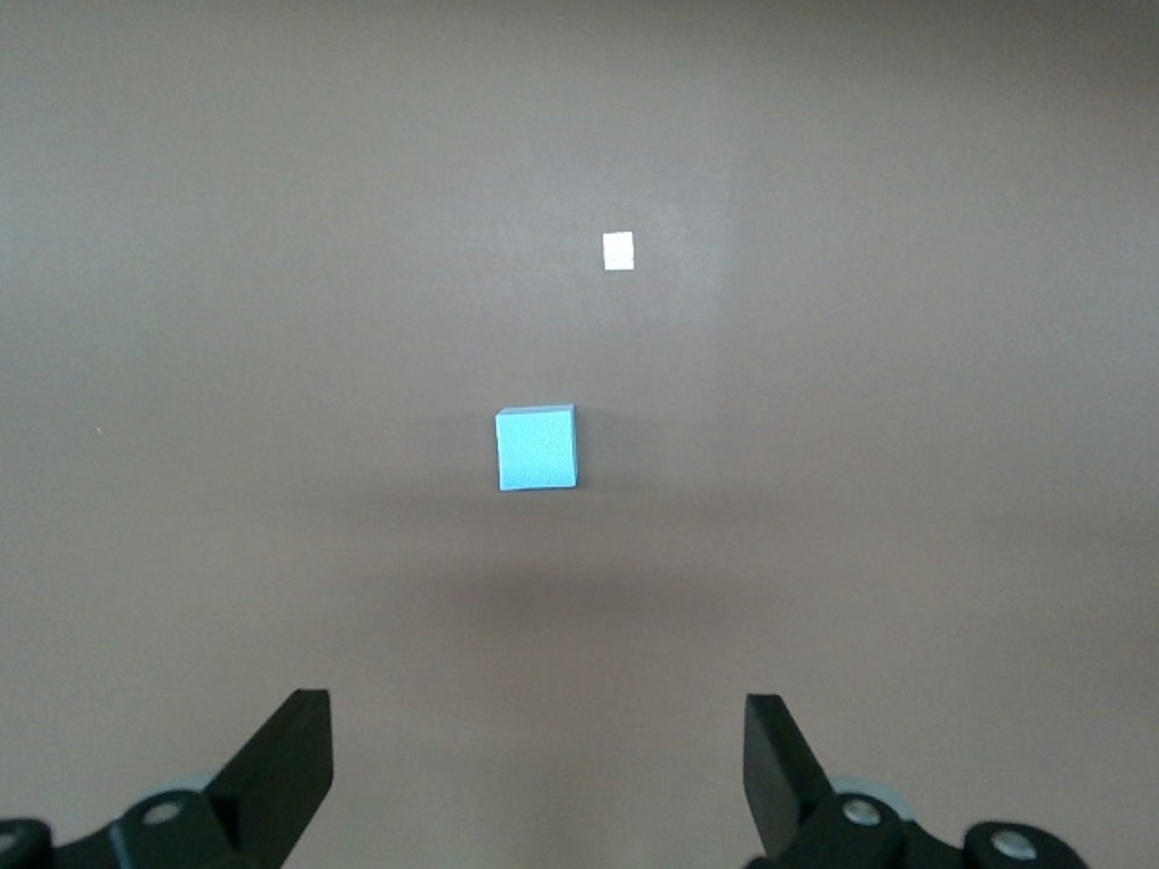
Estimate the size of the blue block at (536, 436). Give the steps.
Actual span ≈ 6.2 cm
Edges: (535, 408), (538, 488)
Span in the image = √((538 − 535)² + (488 − 408)²) = 80 px
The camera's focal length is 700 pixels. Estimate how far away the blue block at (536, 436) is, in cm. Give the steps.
Depth = focal length × actual span / span in the image = 700 × 6.2 / 80 = 54.2 cm
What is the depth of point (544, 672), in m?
0.640
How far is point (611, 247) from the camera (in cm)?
58.4
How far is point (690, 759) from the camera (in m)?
0.651
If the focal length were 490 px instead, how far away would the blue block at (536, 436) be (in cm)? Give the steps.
Depth = focal length × actual span / span in the image = 490 × 6.2 / 80 = 38.0 cm
